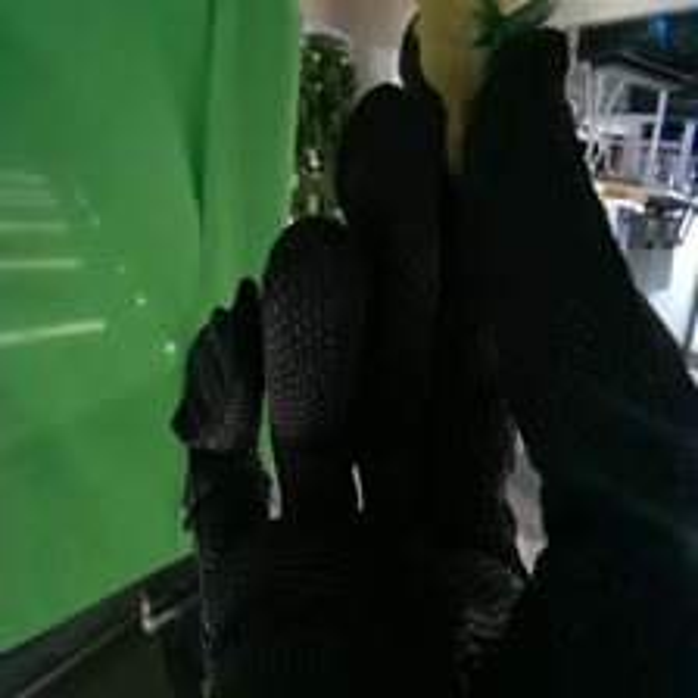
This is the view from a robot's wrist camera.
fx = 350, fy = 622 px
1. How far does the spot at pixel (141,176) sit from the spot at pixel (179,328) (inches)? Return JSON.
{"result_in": 12.3}
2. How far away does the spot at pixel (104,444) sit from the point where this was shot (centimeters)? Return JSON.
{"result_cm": 113.4}
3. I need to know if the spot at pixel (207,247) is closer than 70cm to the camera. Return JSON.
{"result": false}
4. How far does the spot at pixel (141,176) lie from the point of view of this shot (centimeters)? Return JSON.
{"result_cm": 106.2}
